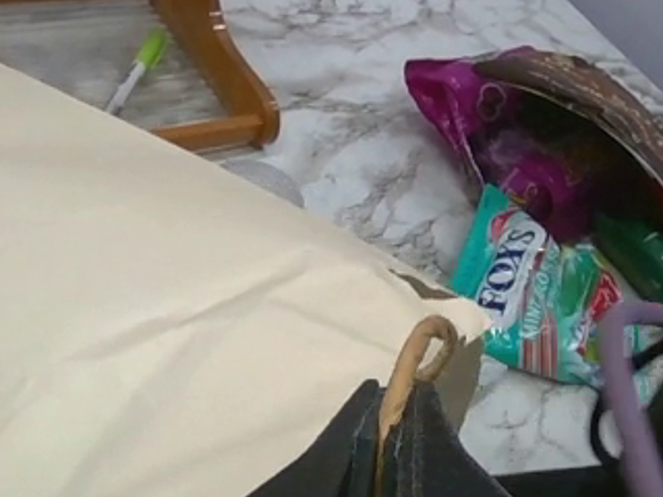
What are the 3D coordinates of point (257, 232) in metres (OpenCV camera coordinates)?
(-0.023, -0.005, 0.263)

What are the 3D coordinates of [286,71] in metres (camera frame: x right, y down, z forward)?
(-0.034, -0.142, 0.675)

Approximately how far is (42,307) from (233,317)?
0.051 meters

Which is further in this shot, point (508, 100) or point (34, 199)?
point (508, 100)

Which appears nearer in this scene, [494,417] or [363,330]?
[363,330]

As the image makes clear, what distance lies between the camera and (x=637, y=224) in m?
0.608

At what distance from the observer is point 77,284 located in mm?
238

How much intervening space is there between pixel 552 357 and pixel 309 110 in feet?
0.899

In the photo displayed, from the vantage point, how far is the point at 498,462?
0.479 m

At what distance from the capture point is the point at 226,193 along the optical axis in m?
0.292

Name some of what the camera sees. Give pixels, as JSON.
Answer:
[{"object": "string handle", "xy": [423, 346]}]

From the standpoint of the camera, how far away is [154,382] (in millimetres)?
215

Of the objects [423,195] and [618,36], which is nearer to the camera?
[423,195]

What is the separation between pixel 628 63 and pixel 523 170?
372 millimetres

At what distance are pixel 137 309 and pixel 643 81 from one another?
0.771 metres

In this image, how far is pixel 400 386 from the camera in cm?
13.3

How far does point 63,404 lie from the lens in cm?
21.0

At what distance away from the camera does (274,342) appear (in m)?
0.228
